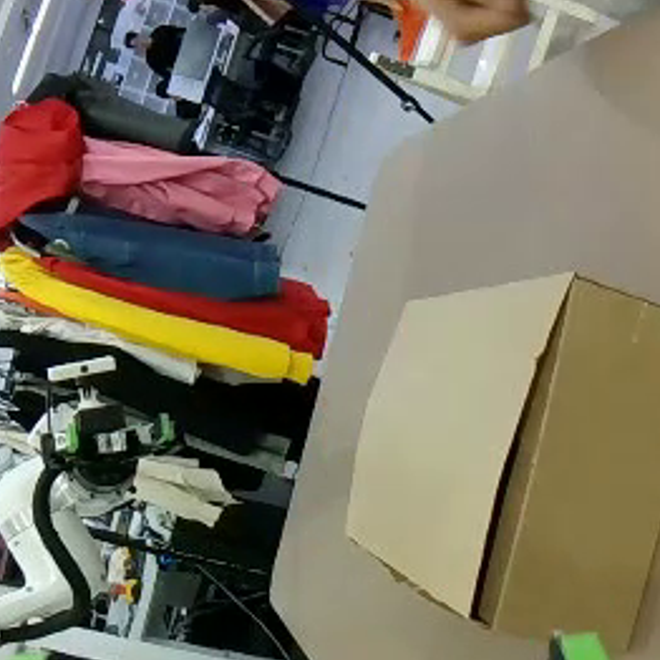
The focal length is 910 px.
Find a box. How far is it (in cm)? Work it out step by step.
Location: (525, 409)
Opposite edges: (476, 617), (562, 275)
Span in pixels = √((562 − 476)² + (617 − 275)²) = 353 px
True span ≈ 18.2 cm
Distance = focal length × true span / span in pixels = 910 × 18.2 / 353 = 46.9 cm
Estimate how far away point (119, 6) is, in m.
6.112
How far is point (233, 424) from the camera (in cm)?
216.0
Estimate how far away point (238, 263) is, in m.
2.060
